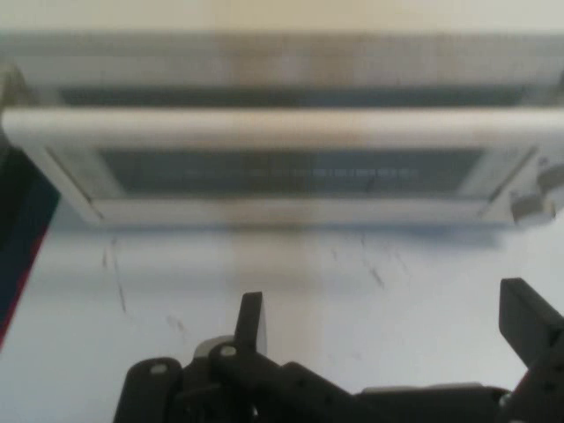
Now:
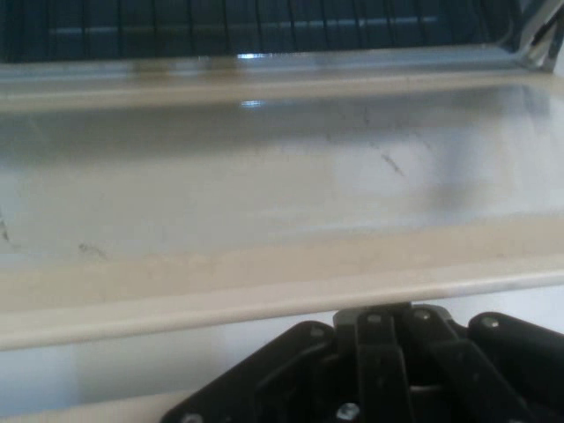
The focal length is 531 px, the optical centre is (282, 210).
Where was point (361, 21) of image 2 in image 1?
[365, 176]
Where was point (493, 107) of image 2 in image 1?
[457, 241]
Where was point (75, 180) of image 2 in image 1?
[168, 272]
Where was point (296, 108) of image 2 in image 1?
[315, 232]
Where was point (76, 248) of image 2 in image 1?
[165, 317]
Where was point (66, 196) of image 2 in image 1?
[162, 283]
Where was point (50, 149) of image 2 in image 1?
[156, 251]
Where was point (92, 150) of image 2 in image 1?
[181, 253]
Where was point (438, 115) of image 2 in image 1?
[415, 244]
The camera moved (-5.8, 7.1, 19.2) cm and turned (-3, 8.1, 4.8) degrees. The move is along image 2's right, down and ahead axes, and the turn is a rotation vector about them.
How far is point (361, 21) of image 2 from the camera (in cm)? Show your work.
In image 1: (365, 176)
Lens distortion: small
Corrected for the turn = (365, 176) rotated by (3, -8.1, -4.8) degrees = (285, 145)
Shift in y = 145 − 21 = 124 px
Pixels from centre = 145 − 210 = -65 px
Depth = (focal length × move down − pixels from centre × move ahead) / shift = (531 × 7.1 − (-65) × 19.2) / 124 = (3770.1 − (-1248)) / 124 = 5018.1 / 124 = 40.5 cm
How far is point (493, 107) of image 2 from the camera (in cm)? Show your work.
In image 1: (457, 241)
Lens distortion: small
Corrected for the turn = (457, 241) rotated by (3, -8.1, -4.8) degrees = (378, 201)
Shift in x = 378 − 493 = -115 px
Pixels from centre = 378 − 282 = 96 px
Depth = (focal length × move right − pixels from centre × move ahead) / shift = (531 × (-5.8) − 96 × 19.2) / (-115) = (-3079.8 − 1843.2) / (-115) = -4923 / (-115) = 42.8 cm
